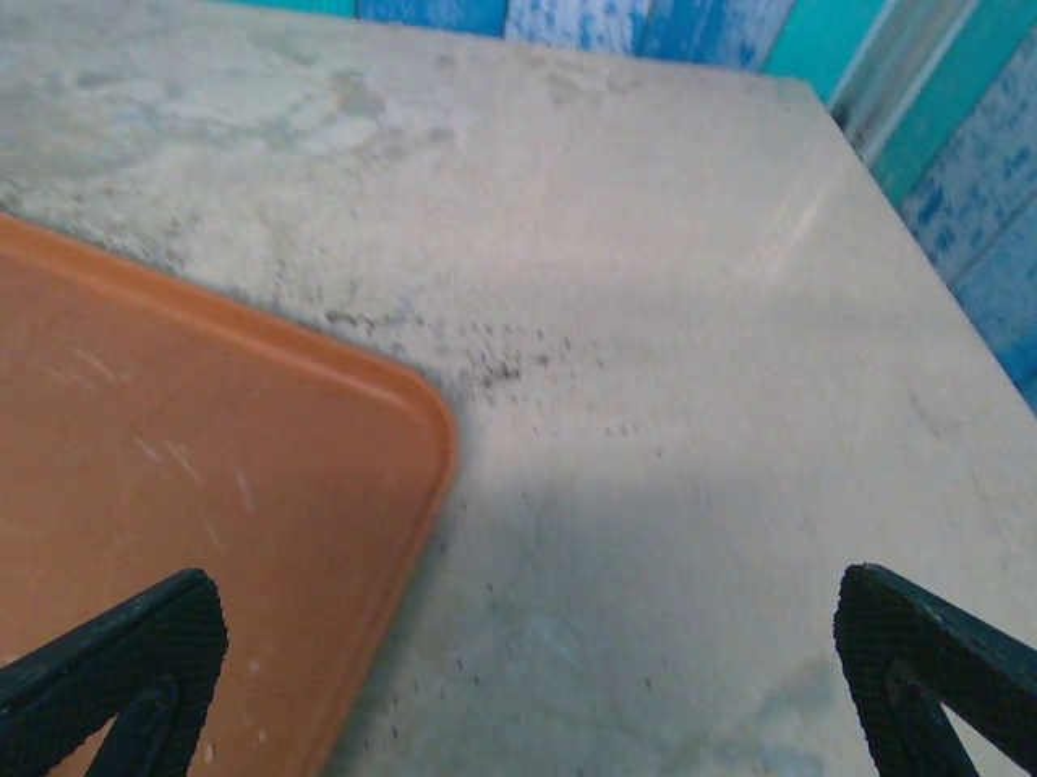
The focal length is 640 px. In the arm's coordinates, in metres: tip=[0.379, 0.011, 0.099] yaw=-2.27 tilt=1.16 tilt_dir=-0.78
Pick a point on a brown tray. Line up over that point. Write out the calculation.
Brown tray: at (188, 429)
Where the gripper would land: (463, 722)
Gap right in the picture ≈ -0.094 m
Gap up in the picture ≈ 0.079 m
Picture right, in the arm's axes = (cos(yaw), sin(yaw)) = (cos(-2.27), sin(-2.27)) = (-0.644, -0.765)
Picture up, in the arm's axes = (-sin(yaw), cos(yaw)) = (0.765, -0.644)
Move = gap right × picture right + gap up × picture up = -0.094 × (-0.644, -0.765) + 0.079 × (0.765, -0.644) = (0.121, 0.021) m
New position = tip + move = (0.379, 0.011) + (0.121, 0.021) = (0.500, 0.032) m
Distance to move = √(0.121² + 0.021²) = 0.123 m
Lined up to begin with (within 0.02 m)? 0.123 ≥ 0.02, so no
